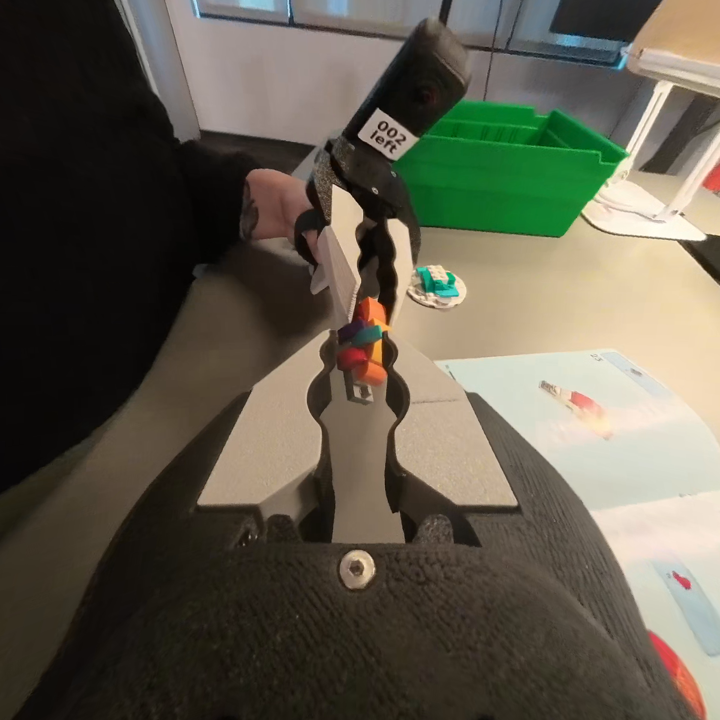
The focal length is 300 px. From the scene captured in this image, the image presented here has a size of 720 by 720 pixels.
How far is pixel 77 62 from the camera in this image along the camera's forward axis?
0.548 feet

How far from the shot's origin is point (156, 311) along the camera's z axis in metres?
0.231

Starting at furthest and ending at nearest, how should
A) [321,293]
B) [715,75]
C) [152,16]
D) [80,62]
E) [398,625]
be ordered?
1. [152,16]
2. [715,75]
3. [321,293]
4. [80,62]
5. [398,625]

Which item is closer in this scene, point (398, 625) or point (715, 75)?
point (398, 625)

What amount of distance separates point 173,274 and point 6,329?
124 mm

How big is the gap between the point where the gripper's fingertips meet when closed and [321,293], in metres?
0.159

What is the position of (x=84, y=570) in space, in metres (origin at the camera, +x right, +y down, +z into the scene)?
(-0.136, 0.104, 0.149)

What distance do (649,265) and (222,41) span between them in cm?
319.3

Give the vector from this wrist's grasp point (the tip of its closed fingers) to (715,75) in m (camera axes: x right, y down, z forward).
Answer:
(0.401, -0.307, 0.187)

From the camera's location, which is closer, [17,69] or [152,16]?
[17,69]

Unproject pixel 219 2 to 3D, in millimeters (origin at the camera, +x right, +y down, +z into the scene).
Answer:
(-977, -2490, 2101)

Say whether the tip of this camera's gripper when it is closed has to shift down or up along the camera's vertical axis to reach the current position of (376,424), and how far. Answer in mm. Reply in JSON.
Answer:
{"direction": "down", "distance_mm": 59}

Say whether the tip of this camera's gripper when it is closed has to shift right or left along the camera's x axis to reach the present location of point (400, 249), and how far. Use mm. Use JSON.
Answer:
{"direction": "right", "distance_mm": 30}

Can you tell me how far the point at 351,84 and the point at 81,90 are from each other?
9.361 feet

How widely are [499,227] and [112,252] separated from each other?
0.413m

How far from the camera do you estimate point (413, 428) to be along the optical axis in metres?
0.082

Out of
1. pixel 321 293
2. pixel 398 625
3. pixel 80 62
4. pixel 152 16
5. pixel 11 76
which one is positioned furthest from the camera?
pixel 152 16

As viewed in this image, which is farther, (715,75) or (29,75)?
(715,75)

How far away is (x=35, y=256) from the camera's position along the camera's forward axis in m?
0.147

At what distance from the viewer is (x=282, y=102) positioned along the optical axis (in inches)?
95.74

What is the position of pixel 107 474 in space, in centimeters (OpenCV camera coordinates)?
(-14.9, 6.8, 17.9)

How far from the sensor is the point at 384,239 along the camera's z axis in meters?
0.219

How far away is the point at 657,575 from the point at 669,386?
16.8 centimetres

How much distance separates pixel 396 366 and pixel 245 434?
54mm

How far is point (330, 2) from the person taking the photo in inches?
79.68

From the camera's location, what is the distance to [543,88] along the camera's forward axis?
2098 mm

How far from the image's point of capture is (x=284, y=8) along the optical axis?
6.821ft
